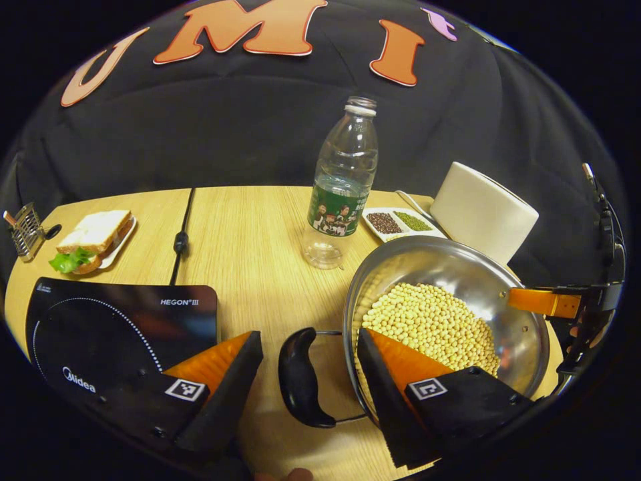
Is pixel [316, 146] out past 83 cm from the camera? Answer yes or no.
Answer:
no
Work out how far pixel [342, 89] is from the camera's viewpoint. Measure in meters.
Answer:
0.360 m
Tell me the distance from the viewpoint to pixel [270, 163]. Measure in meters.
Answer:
0.449 m
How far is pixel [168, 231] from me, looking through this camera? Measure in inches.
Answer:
9.7 in
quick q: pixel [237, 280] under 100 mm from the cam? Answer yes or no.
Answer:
no
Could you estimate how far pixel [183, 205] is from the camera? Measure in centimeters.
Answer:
30.9 cm
